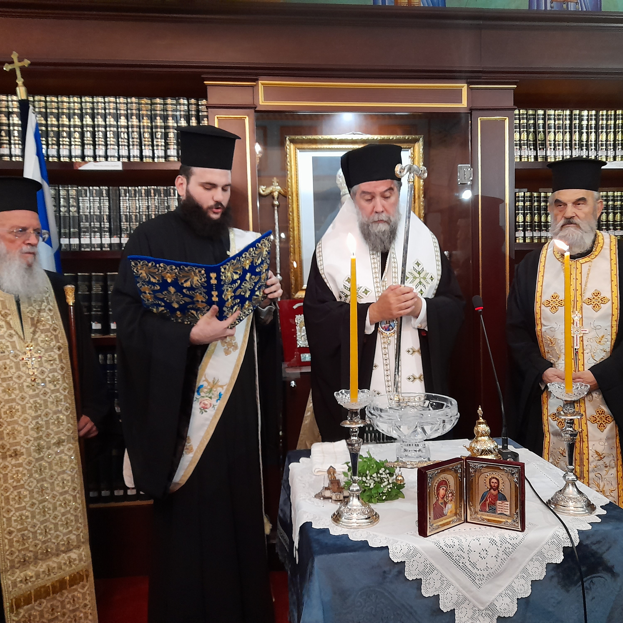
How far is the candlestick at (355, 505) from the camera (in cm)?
137.0
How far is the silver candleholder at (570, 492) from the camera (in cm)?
141.2
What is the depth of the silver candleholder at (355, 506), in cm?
137.0
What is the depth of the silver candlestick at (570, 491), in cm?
141.2
